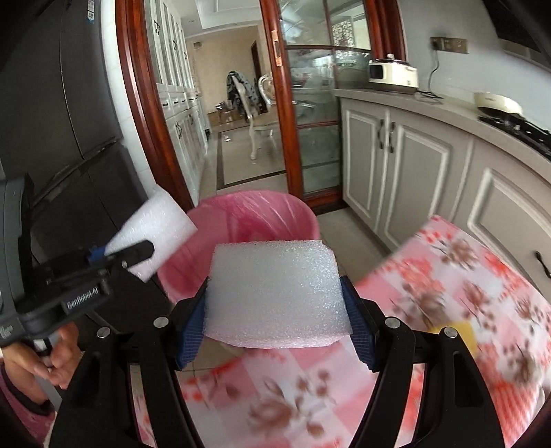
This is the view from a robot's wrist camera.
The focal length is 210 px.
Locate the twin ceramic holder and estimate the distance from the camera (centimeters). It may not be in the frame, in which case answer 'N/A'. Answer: N/A
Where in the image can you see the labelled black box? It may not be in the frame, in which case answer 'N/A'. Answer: N/A
Do you have the bin in sight? Answer: Yes
Need to know the nearer one: the point at (x=456, y=176) or the cabinets at (x=413, y=165). It may not be in the frame, in which case answer 'N/A'. Answer: point at (x=456, y=176)
